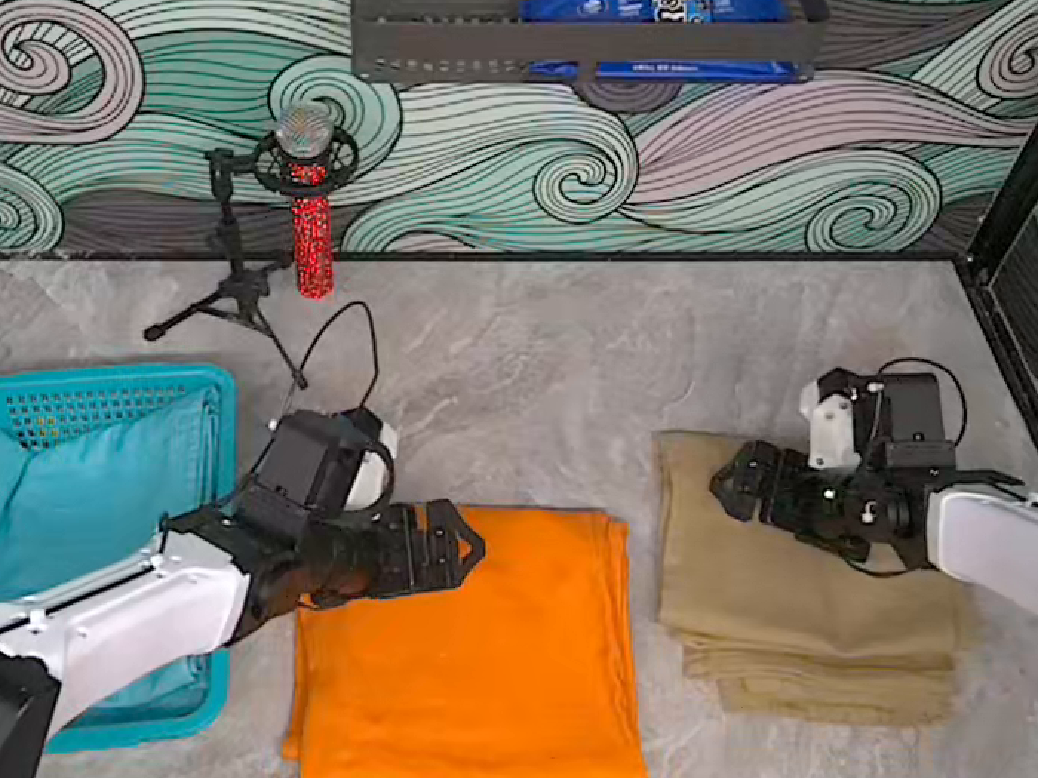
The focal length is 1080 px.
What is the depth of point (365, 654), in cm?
90.5
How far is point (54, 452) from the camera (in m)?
1.014
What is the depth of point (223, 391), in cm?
99.2
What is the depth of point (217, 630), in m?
0.629
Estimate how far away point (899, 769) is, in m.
0.864
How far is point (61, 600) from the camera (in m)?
0.542
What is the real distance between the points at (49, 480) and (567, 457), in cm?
49.1
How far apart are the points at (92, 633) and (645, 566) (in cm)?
57.5
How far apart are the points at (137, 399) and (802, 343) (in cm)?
69.1
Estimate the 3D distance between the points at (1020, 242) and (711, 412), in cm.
44.0
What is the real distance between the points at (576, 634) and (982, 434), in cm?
49.9
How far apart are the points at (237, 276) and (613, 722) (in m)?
0.564
